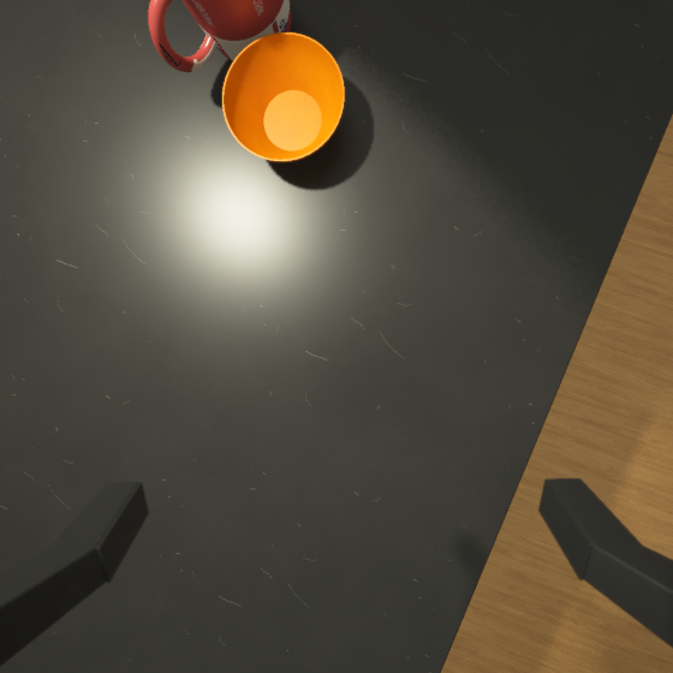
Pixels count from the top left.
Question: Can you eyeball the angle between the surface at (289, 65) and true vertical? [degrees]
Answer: 32

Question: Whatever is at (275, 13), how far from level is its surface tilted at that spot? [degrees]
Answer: 86

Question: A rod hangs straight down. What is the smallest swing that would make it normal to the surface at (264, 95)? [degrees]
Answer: 54

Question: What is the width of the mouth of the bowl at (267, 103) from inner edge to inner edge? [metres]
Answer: 0.090

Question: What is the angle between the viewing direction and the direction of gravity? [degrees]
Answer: 6

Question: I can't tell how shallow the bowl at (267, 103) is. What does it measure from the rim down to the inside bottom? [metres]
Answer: 0.038

